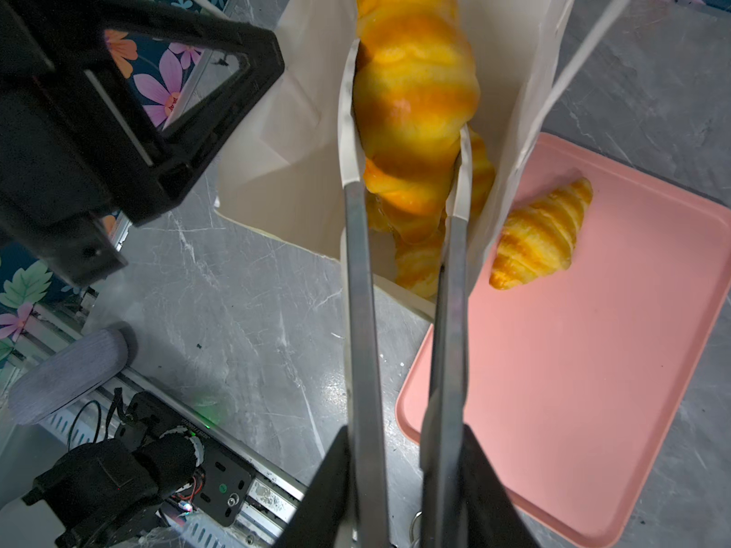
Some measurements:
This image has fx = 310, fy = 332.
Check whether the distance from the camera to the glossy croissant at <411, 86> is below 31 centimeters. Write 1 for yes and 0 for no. 1
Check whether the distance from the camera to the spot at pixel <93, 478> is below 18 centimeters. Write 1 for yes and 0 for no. 0
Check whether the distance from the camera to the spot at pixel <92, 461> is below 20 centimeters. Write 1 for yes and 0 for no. 0
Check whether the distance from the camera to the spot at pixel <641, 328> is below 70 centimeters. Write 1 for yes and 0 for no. 1
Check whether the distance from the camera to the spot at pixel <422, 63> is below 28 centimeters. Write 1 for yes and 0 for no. 1
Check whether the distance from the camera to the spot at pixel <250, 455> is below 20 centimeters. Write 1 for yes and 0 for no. 0
